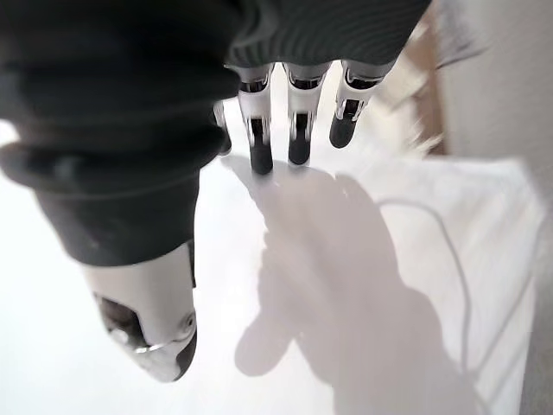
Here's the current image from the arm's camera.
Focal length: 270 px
Relative to the camera, the spot at pixel x=492, y=375 sits at a depth of 207 millimetres.
The spot at pixel x=504, y=364 is at a depth of 210 millimetres.
The depth of the spot at pixel x=263, y=131 is 170 millimetres.
Of the two, the spot at pixel x=141, y=267 and the spot at pixel x=295, y=133, the one nearest the camera is the spot at pixel x=141, y=267.
The spot at pixel x=504, y=364 and the spot at pixel x=363, y=79 sit about 241 millimetres from each other.
